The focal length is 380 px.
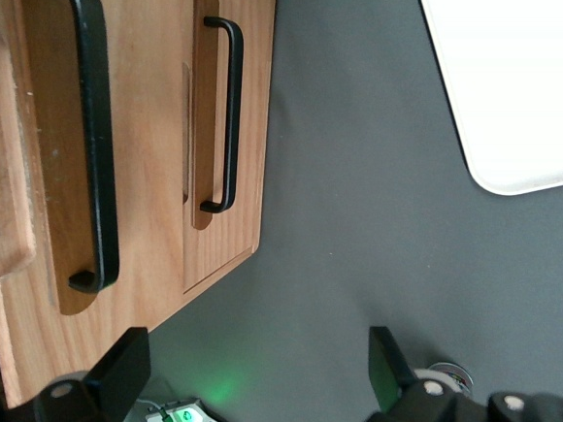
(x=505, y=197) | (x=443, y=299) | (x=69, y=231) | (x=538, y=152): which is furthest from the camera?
(x=443, y=299)

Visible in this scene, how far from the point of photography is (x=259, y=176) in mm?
468

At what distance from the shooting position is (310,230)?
47.5cm

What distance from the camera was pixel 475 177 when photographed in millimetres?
371

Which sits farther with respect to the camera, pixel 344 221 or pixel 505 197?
pixel 344 221

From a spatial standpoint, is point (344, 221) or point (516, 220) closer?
point (516, 220)

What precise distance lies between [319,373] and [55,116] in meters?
0.47

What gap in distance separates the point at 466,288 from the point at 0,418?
0.42 m

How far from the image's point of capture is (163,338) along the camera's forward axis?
669mm

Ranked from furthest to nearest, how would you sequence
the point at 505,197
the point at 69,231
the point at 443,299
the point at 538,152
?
the point at 443,299, the point at 505,197, the point at 538,152, the point at 69,231

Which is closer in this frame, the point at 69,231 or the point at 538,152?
the point at 69,231

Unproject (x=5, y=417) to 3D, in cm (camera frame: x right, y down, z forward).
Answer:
(-7.0, 5.3, 9.5)

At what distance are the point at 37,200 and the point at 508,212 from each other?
396 millimetres

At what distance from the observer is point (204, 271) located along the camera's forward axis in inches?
15.49

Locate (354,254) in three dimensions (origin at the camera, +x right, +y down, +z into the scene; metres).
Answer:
(0.089, 0.053, 0.457)

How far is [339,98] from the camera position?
1.353 feet

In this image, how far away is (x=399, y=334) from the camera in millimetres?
460

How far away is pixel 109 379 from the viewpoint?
10.9 cm

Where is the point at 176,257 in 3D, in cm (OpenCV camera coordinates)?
(-9.5, 4.2, 33.8)

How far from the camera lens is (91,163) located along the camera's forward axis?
19.8 cm

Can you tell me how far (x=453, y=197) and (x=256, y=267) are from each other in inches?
10.74

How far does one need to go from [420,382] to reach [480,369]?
403 millimetres

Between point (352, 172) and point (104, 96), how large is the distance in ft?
0.96
